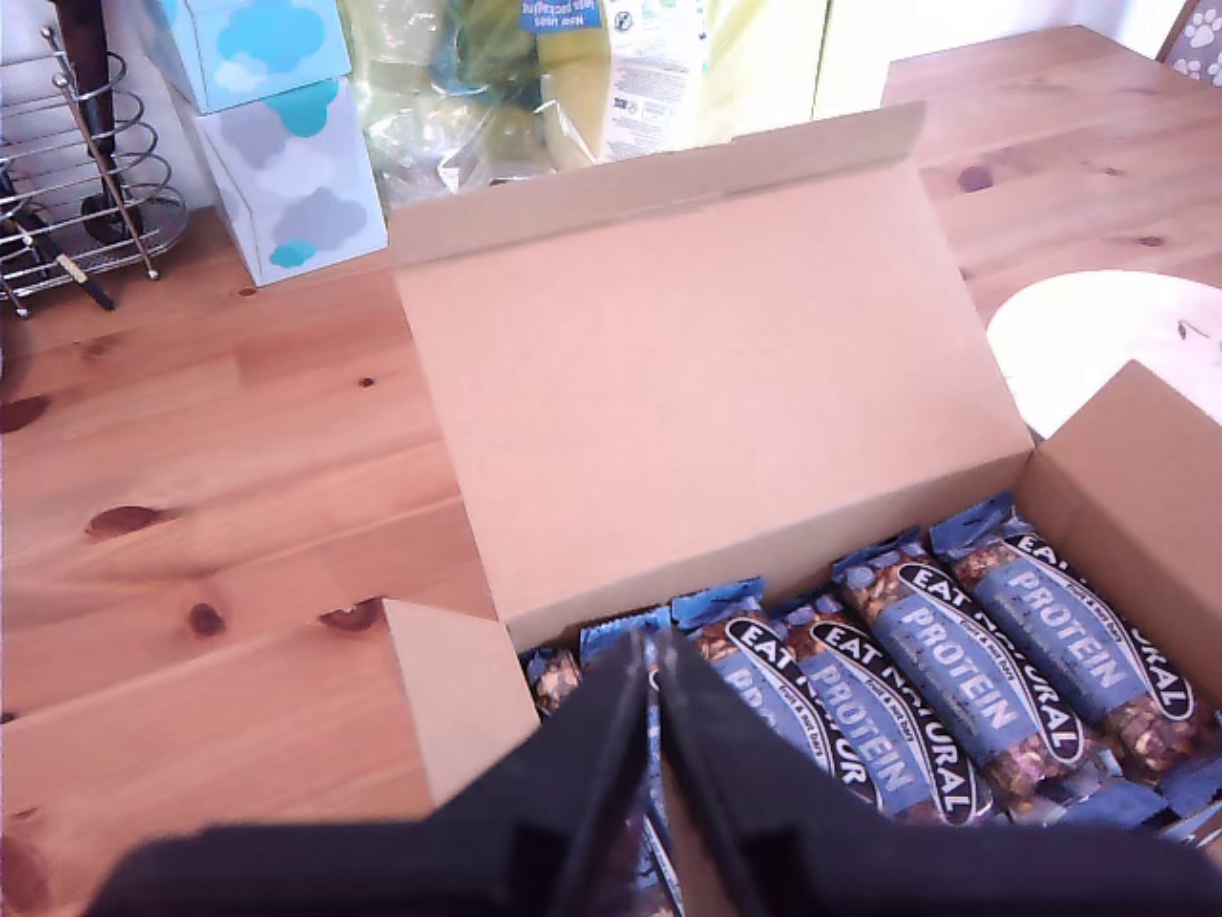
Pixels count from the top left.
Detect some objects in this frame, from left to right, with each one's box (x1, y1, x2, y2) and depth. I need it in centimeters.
metal wire basket: [0, 27, 189, 317]; 59.9 cm
blue and white box: [130, 0, 351, 113]; 50.4 cm
blue and white box: [172, 76, 388, 285]; 56.8 cm
clear plastic bag: [344, 0, 827, 206]; 61.5 cm
open cardboard box: [388, 107, 1222, 802]; 33.7 cm
blue protein bar: [932, 493, 1214, 779]; 32.1 cm
white round plate: [987, 271, 1222, 437]; 52.2 cm

